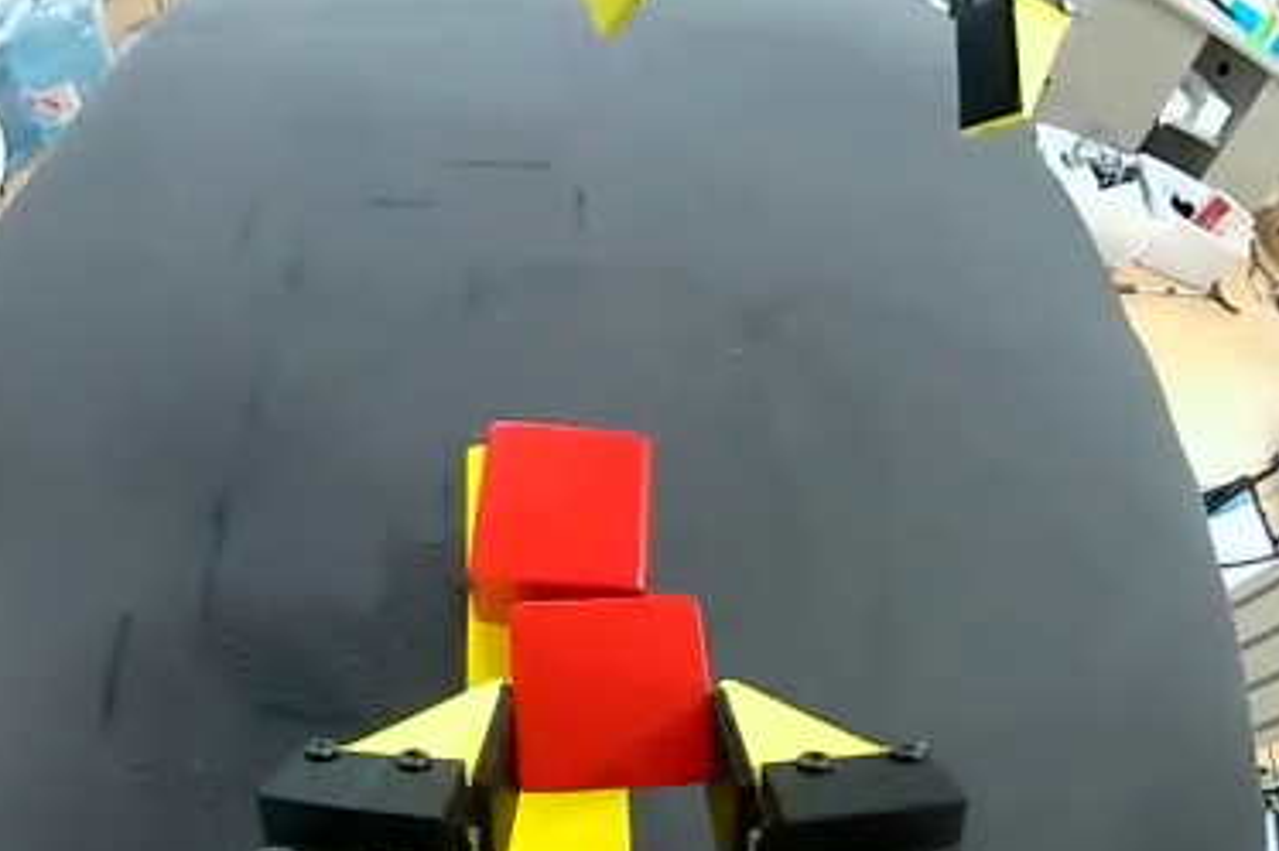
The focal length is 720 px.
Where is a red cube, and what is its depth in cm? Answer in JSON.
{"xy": [613, 678], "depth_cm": 10.4}
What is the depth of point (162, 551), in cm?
22.3
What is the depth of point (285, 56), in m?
0.395
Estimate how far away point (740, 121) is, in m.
0.400
